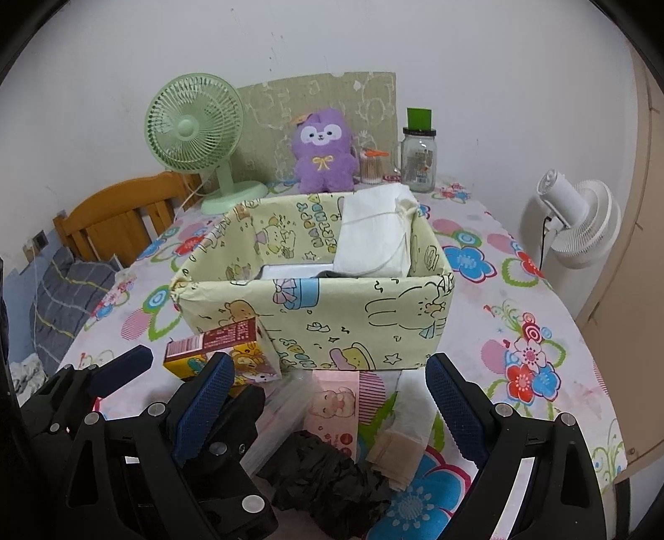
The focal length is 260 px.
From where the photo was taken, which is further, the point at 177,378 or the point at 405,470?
the point at 177,378

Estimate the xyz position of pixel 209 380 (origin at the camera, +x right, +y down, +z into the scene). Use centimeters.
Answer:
(-4.8, 4.3, 8.6)

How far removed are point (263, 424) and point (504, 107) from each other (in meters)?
0.843

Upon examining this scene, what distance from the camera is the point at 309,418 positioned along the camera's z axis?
168mm

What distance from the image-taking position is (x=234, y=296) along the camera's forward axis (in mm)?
154

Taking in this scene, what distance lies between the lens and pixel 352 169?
54.5 cm

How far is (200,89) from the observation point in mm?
348

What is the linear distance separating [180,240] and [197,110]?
26.4 cm

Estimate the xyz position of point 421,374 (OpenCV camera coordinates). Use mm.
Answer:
(71, 82, 183)

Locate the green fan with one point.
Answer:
(194, 132)

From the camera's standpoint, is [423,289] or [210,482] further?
[423,289]

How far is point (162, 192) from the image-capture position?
66.1cm

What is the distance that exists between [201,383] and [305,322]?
3.65 inches

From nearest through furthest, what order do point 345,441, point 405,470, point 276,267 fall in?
1. point 405,470
2. point 345,441
3. point 276,267

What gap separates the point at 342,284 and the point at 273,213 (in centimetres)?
17.2

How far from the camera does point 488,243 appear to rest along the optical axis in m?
0.355

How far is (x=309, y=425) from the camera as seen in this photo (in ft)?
0.535

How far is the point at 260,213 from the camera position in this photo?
0.942ft

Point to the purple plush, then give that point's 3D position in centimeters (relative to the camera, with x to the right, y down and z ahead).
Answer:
[325, 151], at (-1.3, -25.8, 51.9)
